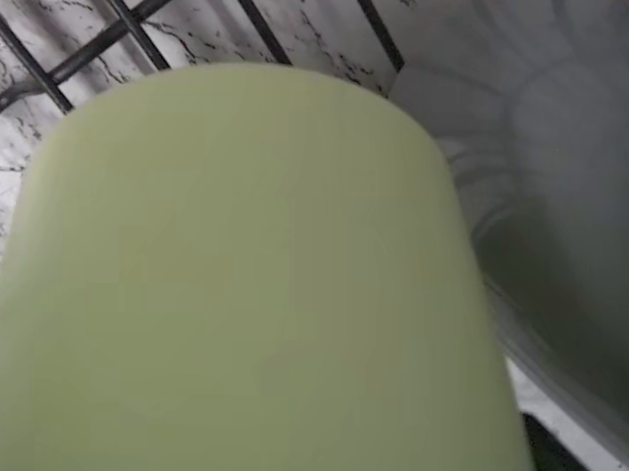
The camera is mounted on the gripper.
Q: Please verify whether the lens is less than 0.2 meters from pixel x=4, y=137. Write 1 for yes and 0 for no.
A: 1
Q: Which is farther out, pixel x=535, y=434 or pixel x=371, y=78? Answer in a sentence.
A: As for pixel x=535, y=434 and pixel x=371, y=78, the farther away is pixel x=371, y=78.
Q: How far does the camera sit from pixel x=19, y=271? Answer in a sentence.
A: Looking through the camera, pixel x=19, y=271 is about 0.075 meters away.
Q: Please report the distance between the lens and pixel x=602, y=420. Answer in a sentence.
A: As far as I can tell, pixel x=602, y=420 is 0.117 meters from the camera.
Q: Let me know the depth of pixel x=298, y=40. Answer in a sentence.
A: From the viewpoint of this photo, pixel x=298, y=40 is 0.168 meters away.
